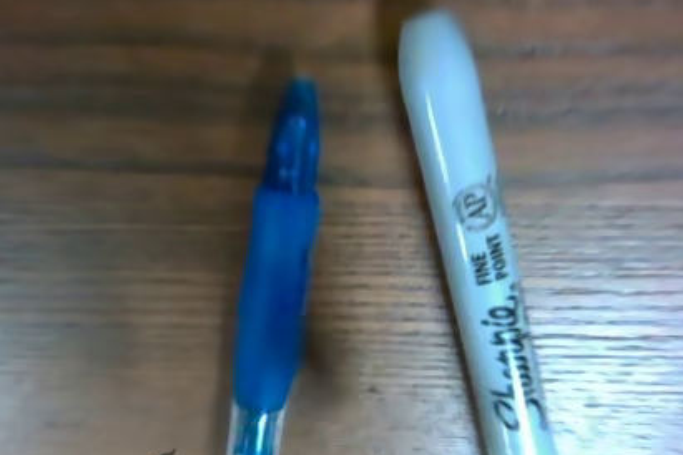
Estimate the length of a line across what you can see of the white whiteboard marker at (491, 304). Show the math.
Physical size ≈ 1.1 cm
Opposite edges: (455, 313), (523, 298)
Size in the image = sqrt((523 - 455)^2 + (313 - 298)^2) = 70 px
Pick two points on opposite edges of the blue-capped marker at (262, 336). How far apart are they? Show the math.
Physical size ≈ 1.2 cm
Opposite edges: (236, 333), (301, 341)
Size in the image = sqrt((301 - 236)^2 + (341 - 333)^2) = 65 px
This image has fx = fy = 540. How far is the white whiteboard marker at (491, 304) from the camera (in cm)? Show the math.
Depth = focal length * physical size / size in the image = 540 * 1.1 / 70 = 8.5 cm
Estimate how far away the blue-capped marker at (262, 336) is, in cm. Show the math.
Depth = focal length * physical size / size in the image = 540 * 1.2 / 65 = 10.0 cm
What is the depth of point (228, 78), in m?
0.090
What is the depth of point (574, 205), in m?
0.093
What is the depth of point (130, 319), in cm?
10.9
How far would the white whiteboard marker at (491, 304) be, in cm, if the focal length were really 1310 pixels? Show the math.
Depth = focal length * physical size / size in the image = 1310 * 1.1 / 70 = 20.6 cm
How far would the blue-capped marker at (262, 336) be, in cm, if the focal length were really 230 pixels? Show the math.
Depth = focal length * physical size / size in the image = 230 * 1.2 / 65 = 4.2 cm
